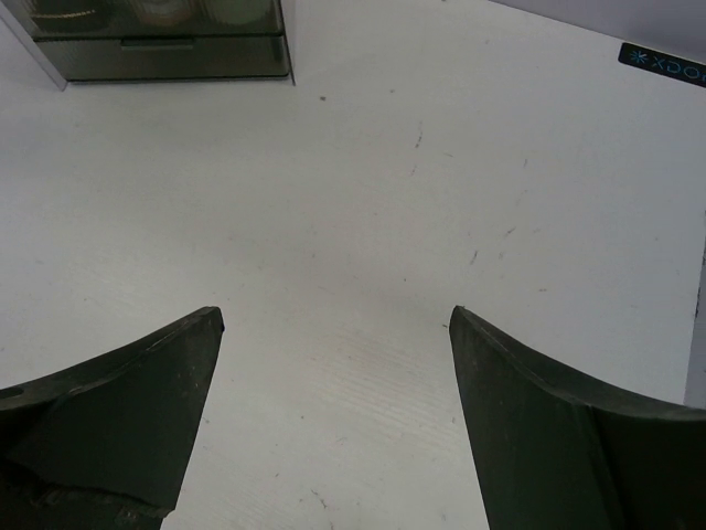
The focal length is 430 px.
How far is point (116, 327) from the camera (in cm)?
35.6
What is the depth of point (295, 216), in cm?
39.6
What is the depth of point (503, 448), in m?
0.100
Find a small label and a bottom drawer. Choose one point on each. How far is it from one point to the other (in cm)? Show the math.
Small label: at (641, 57), depth: about 47.1 cm
Bottom drawer: at (202, 57), depth: about 42.9 cm
Difference across the image: about 47.0 cm
Depth difference = 47.1 - 42.9 = 4.2 cm
Total distance = sqrt(difference across the image^2 + depth difference^2) = sqrt(47.0^2 + 4.2^2) = 47.2 cm
